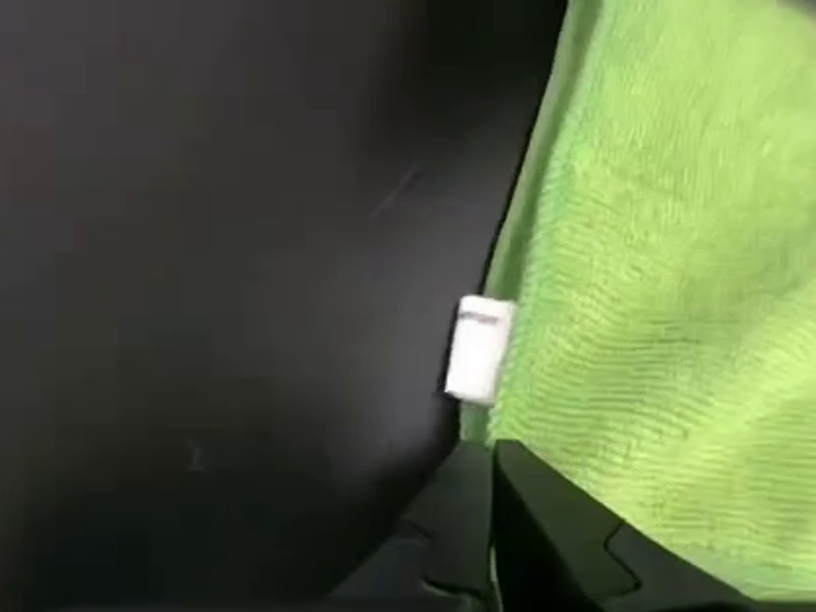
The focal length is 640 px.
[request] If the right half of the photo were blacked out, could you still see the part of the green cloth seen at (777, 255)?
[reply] no
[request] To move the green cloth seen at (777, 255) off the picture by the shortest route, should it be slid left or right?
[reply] right
